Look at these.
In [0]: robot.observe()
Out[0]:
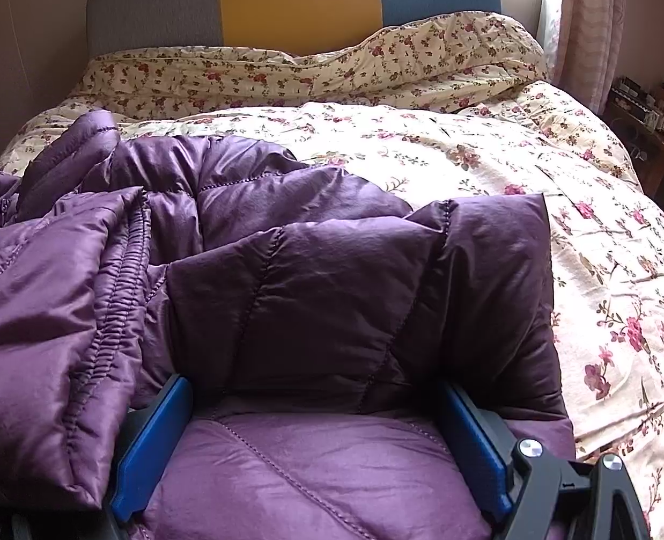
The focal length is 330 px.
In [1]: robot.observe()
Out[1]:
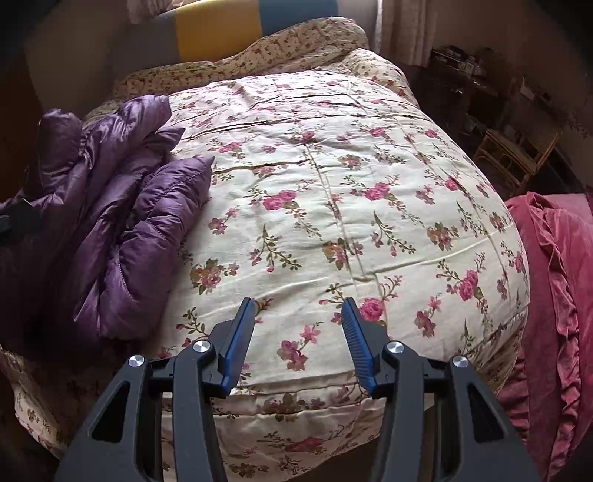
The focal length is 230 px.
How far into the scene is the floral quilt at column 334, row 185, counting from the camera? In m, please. 0.220 m
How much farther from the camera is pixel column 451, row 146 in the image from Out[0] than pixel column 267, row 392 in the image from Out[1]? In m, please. 0.121 m
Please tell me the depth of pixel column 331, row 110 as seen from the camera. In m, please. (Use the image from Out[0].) 0.487 m
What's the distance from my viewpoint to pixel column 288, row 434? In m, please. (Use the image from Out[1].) 0.126 m
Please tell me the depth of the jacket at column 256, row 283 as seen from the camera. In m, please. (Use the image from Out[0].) 0.095 m
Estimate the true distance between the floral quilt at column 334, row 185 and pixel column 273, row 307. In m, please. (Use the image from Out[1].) 0.133 m
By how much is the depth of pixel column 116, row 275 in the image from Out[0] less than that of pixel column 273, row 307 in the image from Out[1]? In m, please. 0.062 m
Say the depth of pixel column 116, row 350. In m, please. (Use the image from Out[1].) 0.109 m
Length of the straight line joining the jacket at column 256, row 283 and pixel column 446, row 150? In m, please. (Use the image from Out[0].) 0.219 m
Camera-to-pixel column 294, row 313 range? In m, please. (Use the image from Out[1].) 0.155 m
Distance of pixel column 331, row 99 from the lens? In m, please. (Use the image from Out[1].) 0.341 m
